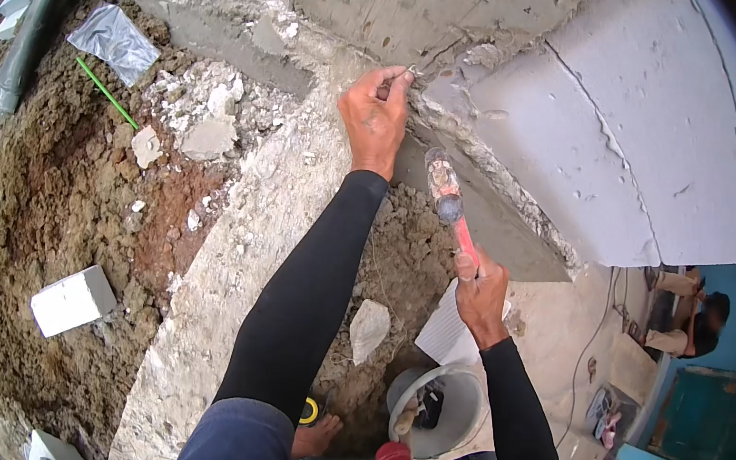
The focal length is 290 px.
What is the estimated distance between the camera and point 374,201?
0.331 metres

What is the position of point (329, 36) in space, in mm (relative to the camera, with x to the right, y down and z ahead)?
(-47, -277, 348)

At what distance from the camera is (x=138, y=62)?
1.182 feet

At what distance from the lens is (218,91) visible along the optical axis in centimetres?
43.9

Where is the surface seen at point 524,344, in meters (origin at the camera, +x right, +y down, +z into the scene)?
(0.610, 0.419, 0.941)

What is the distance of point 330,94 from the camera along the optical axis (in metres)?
0.383

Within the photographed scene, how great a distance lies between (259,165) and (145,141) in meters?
0.337

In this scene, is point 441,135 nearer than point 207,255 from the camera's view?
No

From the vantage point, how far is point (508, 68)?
0.878 ft

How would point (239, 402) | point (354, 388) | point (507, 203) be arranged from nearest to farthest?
point (239, 402) < point (507, 203) < point (354, 388)

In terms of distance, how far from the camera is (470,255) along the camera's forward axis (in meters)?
0.335

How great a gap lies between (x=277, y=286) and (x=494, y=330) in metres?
0.290

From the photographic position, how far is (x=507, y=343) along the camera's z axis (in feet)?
1.196

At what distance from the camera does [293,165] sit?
366 mm

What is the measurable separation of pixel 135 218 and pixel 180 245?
4.77 inches

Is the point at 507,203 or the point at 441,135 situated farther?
the point at 507,203

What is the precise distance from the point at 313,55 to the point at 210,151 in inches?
9.48

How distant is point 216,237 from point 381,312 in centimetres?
32.6

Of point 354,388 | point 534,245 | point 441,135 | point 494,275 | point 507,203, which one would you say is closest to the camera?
point 494,275

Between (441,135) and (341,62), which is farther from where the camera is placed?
(441,135)

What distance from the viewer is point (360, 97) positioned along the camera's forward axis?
315 mm

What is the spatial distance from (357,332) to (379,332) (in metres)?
0.061

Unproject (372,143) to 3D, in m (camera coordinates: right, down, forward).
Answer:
(0.007, -0.101, 0.333)
